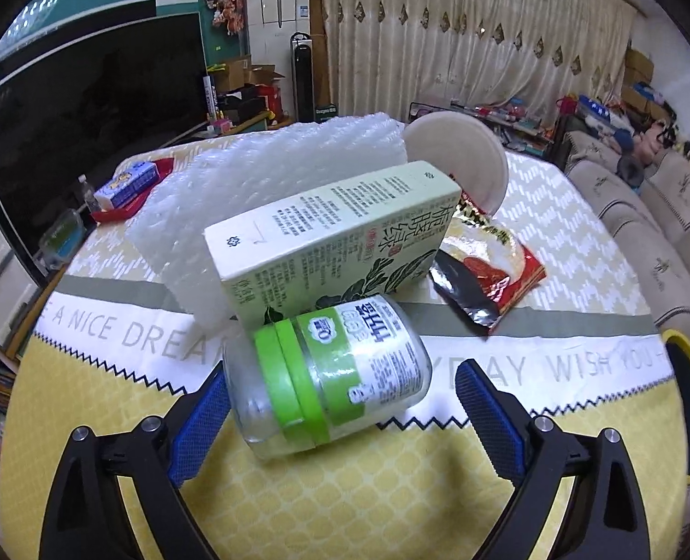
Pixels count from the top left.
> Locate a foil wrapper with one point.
484,271
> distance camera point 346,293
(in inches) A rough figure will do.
Looks like 5 inches.
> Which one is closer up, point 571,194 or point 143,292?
Looks like point 143,292.
